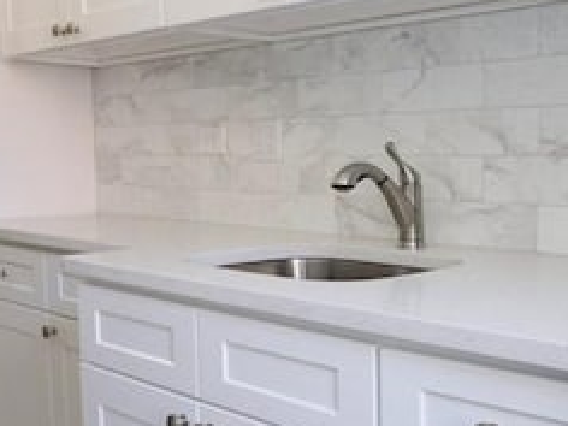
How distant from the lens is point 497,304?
3.51ft

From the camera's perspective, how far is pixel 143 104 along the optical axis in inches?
111

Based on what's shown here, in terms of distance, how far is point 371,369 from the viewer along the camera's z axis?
1124mm

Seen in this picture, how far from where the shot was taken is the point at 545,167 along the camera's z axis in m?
1.53

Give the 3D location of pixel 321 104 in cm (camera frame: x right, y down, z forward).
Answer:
(11, -29, 209)

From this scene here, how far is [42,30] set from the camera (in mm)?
2579

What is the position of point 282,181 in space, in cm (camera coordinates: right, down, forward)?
(1, -9, 224)

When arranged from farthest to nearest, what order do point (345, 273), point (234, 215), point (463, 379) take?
point (234, 215), point (345, 273), point (463, 379)

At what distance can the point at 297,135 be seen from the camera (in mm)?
2176

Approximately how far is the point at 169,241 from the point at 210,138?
567 millimetres

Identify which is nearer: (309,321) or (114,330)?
(309,321)

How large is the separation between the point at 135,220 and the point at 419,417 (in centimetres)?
177

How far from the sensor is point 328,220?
210cm

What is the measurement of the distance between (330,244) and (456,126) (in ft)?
1.49

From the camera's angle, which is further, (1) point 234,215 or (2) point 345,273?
(1) point 234,215

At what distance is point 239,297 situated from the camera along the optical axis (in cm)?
133

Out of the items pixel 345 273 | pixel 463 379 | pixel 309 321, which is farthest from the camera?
pixel 345 273

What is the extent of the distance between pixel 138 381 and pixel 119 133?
1483mm

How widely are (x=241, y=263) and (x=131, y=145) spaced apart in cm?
117

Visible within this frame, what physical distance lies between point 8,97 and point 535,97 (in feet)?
6.46

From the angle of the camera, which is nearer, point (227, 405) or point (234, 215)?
point (227, 405)

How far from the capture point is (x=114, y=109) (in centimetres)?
297

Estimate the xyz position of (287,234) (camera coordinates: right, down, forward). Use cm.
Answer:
(2, 6, 217)
